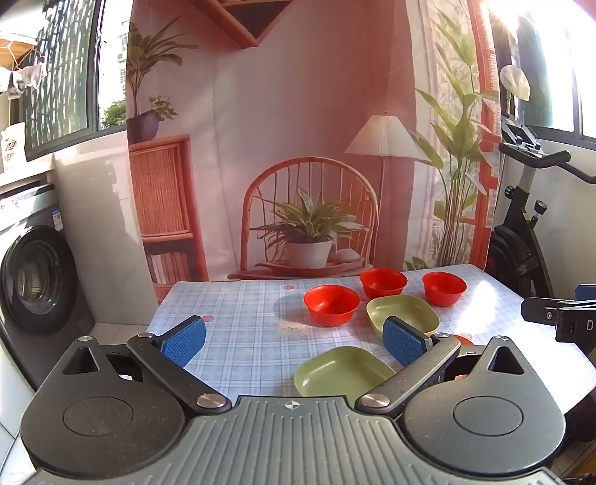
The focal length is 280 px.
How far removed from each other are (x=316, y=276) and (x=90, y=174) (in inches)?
46.22

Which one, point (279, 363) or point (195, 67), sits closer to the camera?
point (279, 363)

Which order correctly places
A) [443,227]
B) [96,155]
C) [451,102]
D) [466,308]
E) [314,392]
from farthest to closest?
[96,155], [443,227], [451,102], [466,308], [314,392]

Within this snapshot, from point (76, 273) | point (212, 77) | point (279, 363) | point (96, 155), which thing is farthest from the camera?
point (76, 273)

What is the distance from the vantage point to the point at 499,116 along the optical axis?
0.729 m

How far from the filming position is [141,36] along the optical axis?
0.565 meters

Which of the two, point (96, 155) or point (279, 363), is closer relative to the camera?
point (279, 363)

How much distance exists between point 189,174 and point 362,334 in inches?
25.06

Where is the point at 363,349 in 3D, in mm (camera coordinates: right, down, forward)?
(128, 174, 465)

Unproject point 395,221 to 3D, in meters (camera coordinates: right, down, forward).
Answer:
(0.344, -0.101, 0.879)

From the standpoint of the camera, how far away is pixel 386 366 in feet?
1.388

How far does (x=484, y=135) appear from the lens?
29.97 inches

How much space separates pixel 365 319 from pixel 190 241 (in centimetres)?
57.3

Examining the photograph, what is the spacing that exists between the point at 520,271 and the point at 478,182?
394 millimetres

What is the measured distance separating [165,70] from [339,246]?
0.782 meters

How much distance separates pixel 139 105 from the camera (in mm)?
659

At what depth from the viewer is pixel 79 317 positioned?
1196 millimetres

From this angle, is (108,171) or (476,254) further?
(108,171)

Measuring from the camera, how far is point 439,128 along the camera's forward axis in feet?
2.470

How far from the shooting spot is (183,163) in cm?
74.3

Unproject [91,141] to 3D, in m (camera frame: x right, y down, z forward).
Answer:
(-0.969, -0.529, 1.009)

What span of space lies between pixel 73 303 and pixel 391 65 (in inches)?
67.32

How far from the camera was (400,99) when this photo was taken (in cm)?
70.9
